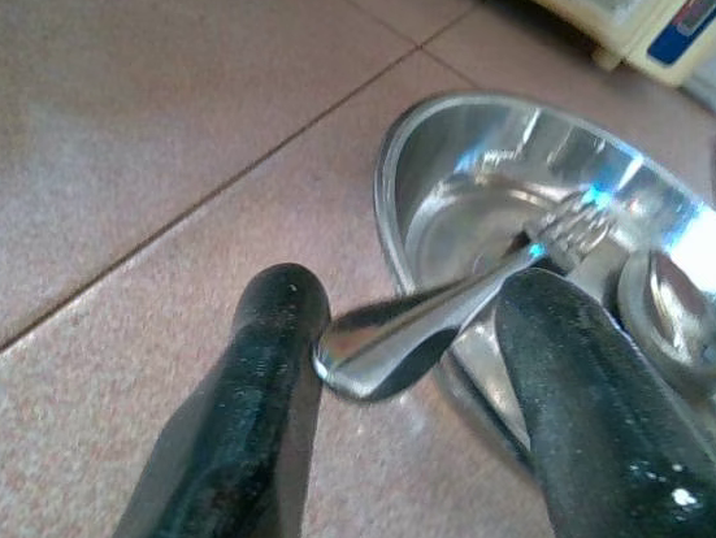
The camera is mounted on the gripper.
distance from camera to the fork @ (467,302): 10.7 cm.
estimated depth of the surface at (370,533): 11.1 cm.
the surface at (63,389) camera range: 10.9 cm.
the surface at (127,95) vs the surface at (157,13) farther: The surface at (157,13).
